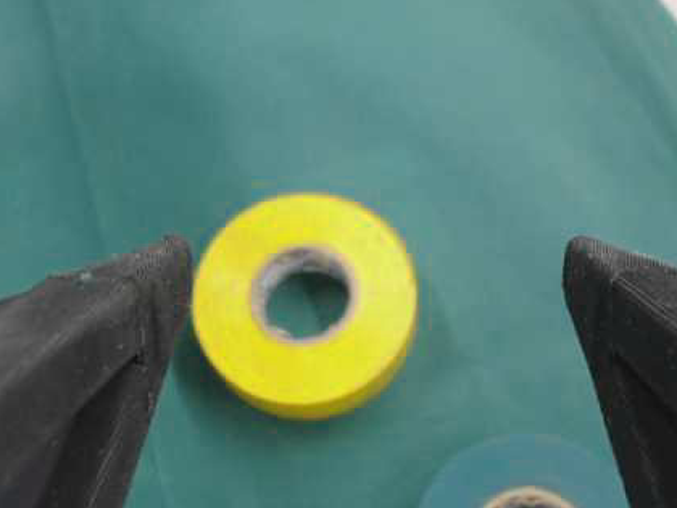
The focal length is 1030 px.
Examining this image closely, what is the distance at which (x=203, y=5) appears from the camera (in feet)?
1.384

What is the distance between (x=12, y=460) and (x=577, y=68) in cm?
33.4

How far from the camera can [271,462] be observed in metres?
0.343

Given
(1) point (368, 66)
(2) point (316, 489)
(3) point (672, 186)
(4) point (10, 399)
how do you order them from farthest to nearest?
(1) point (368, 66)
(3) point (672, 186)
(2) point (316, 489)
(4) point (10, 399)

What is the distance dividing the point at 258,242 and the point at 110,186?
71 mm

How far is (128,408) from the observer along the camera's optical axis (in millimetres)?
140

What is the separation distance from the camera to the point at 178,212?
1.258 ft

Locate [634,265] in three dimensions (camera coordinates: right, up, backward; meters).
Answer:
(0.042, -0.002, -0.143)

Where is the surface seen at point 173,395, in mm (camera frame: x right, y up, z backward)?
(-57, -49, -355)

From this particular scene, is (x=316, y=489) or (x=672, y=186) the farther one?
(x=672, y=186)

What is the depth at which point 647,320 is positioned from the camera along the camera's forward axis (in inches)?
5.02

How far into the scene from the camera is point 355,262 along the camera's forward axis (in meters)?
0.350

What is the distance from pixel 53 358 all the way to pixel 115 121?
303mm

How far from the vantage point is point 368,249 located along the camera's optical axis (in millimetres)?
351

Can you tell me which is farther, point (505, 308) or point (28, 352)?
point (505, 308)

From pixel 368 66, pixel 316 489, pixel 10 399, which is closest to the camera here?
pixel 10 399

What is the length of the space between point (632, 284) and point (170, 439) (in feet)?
0.792

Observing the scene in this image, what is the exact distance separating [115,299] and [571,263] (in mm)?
72

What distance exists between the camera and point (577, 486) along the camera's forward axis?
0.314 m

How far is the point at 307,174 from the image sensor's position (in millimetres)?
386

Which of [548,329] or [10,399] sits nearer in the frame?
[10,399]

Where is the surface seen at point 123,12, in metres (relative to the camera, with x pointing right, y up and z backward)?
(-0.089, 0.100, -0.423)

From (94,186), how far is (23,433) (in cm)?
29.6
